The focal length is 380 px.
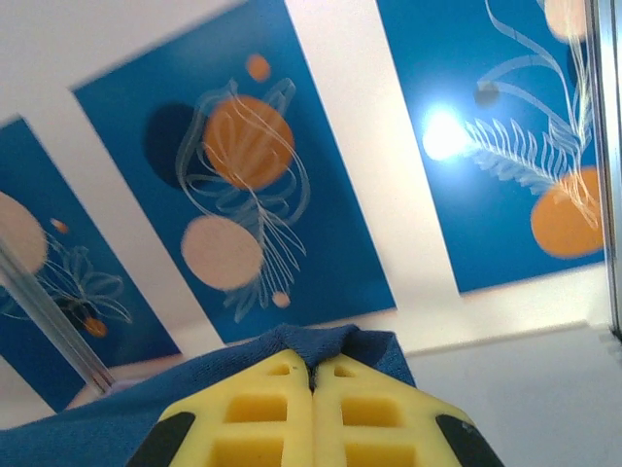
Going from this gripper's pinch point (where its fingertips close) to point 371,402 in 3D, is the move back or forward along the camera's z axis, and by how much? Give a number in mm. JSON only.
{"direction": "back", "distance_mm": 23}

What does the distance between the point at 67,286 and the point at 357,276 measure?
68.3 cm

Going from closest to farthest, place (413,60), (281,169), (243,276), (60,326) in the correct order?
(413,60) < (281,169) < (243,276) < (60,326)

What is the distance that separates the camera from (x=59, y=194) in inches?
30.68

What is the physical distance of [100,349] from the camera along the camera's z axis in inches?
38.62

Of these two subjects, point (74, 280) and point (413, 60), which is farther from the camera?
point (74, 280)

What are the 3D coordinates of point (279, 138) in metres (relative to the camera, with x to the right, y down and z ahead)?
(-0.051, -0.163, 0.657)

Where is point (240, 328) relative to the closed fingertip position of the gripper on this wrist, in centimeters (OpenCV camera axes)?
(-15.8, 18.2, 77.7)

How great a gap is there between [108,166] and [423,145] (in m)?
0.586

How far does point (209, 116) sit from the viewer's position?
65.8cm

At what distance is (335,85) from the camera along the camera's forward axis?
605mm

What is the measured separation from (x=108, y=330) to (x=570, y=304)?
102.7cm

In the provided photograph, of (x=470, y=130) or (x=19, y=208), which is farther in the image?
(x=19, y=208)

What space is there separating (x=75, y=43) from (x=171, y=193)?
291 millimetres

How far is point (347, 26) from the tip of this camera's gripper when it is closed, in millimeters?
584

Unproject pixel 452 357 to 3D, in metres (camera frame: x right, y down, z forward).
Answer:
(0.294, 0.254, 0.779)

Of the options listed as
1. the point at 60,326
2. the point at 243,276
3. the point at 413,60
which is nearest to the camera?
the point at 413,60

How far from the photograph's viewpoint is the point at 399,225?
69.5 centimetres

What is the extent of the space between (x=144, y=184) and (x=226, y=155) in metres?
0.186

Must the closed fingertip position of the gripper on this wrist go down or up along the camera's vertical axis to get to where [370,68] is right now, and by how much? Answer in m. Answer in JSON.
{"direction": "up", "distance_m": 0.288}

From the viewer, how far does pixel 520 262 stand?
692 millimetres

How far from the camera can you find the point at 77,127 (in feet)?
2.316

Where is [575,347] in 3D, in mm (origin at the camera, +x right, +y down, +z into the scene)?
(487, 209, 691)

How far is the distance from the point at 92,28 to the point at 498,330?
0.921 m

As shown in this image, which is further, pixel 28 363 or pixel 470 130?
pixel 28 363

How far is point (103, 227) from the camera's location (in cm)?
80.1

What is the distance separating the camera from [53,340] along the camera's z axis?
3.072 feet
